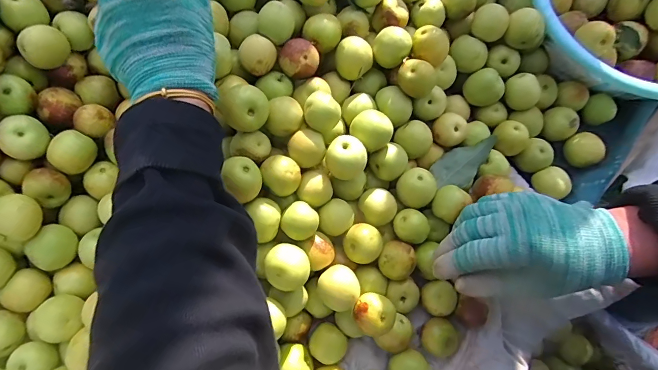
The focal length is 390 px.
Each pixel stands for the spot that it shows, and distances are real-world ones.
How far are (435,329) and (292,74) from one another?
0.275 m

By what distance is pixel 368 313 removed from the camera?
1.081ft

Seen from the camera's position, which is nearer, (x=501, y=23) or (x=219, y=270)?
(x=219, y=270)

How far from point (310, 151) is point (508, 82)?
0.233m

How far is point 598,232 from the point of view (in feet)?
0.922

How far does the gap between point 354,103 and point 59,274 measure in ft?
1.024

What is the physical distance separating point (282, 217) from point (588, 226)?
237 mm

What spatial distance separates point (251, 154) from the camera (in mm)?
334

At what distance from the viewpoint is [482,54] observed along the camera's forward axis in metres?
0.403

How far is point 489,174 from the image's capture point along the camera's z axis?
383mm

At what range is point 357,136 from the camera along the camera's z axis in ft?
1.163

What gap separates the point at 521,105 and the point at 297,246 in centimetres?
28.5

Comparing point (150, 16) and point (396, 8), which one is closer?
point (150, 16)

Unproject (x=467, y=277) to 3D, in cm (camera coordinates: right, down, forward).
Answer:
(10.9, 7.3, 30.4)

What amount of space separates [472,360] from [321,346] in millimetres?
148

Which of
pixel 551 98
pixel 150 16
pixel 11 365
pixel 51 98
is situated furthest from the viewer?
pixel 551 98

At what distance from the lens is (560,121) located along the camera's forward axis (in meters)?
0.423

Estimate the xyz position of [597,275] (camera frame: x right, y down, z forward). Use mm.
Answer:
(191, 65, 275)

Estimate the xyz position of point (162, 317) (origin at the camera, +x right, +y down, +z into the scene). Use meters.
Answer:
(-0.078, 0.062, 0.181)

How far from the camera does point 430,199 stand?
14.50 inches

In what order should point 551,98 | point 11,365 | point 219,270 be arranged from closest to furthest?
point 219,270 < point 11,365 < point 551,98

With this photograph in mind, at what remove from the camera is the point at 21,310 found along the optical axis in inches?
13.16

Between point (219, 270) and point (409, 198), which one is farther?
point (409, 198)
